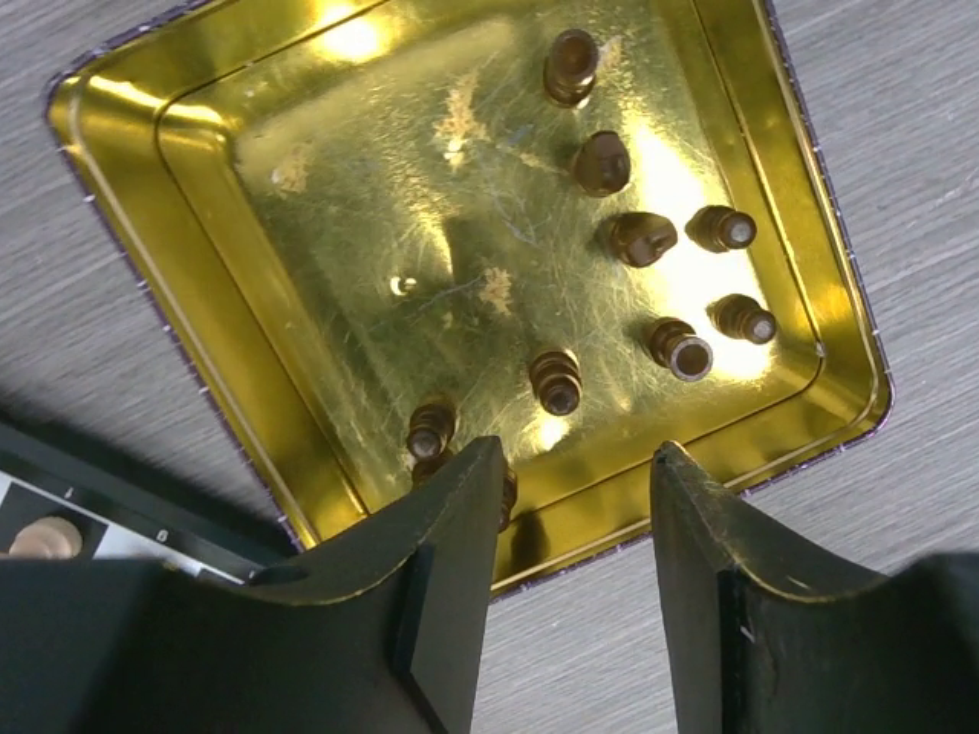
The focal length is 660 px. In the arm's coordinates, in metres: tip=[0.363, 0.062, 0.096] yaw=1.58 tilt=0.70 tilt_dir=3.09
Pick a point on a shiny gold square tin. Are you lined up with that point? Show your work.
Shiny gold square tin: pixel (320, 146)
Going straight down, the gripper lands at: (566, 413)
Error right in the picture ≈ -0.075 m
Error up in the picture ≈ 0.078 m
Picture right, in the arm's axes = (cos(yaw), sin(yaw)) = (cos(1.58), sin(1.58)) = (-0.009, 1.000)
Picture up, in the arm's axes = (-sin(yaw), cos(yaw)) = (-1.000, -0.009)
Move = error right × picture right + error up × picture up = -0.075 × (-0.009, 1.000) + 0.078 × (-1.000, -0.009) = (-0.077, -0.076) m
New position = tip + move = (0.363, 0.062) + (-0.077, -0.076) = (0.286, -0.014) m
Distance to move = √((-0.077)² + (-0.076)²) = 0.108 m
Lined up (within 0.02 m)? 0.108 ≥ 0.02, so no
